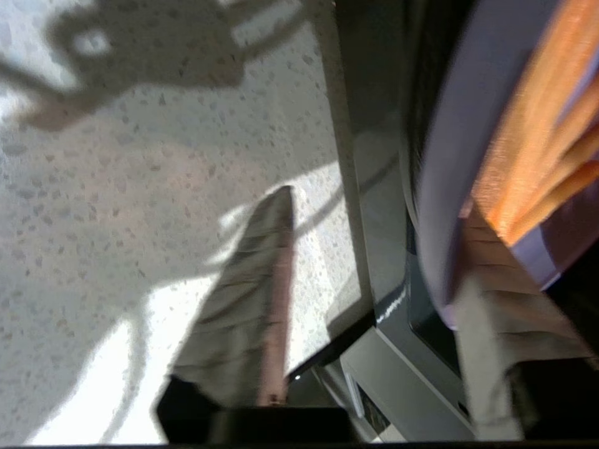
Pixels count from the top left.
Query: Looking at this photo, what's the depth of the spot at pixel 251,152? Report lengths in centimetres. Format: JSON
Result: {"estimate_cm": 16.9}
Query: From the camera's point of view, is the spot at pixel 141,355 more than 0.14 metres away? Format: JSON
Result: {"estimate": true}
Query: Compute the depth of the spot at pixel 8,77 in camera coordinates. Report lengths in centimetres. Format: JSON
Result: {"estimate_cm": 11.5}
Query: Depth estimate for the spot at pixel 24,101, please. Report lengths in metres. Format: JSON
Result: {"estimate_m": 0.120}
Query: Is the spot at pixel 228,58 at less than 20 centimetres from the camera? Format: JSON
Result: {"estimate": true}
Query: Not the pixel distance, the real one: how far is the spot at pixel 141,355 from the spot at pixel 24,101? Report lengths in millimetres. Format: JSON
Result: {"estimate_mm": 129}
